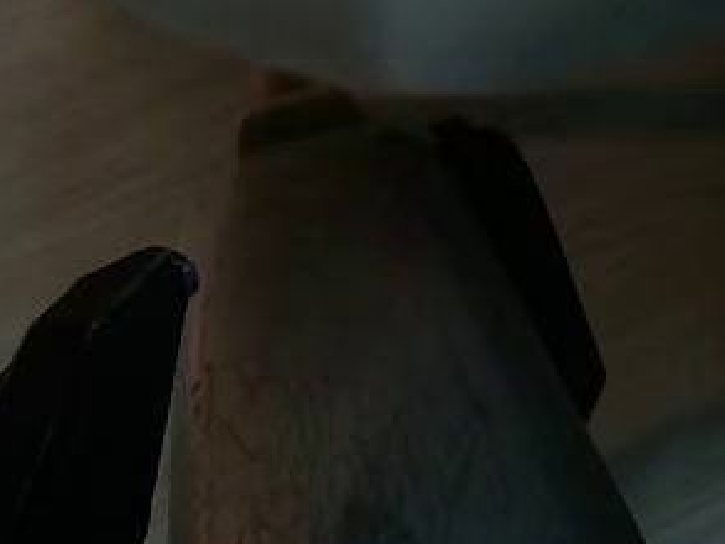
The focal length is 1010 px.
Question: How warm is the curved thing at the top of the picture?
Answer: Can't tell from a photo.

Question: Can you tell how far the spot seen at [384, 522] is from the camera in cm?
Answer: 13.2 centimetres

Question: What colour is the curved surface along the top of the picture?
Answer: It is a dim blue-grey.

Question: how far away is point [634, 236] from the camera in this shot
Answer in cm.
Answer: 50.9 centimetres

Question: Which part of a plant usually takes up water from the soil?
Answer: The roots.

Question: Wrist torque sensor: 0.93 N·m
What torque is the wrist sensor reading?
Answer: The wrist torque sensor reads 0.93 N·m.

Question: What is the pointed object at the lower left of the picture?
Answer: It looks like one of the gripper's fingers.

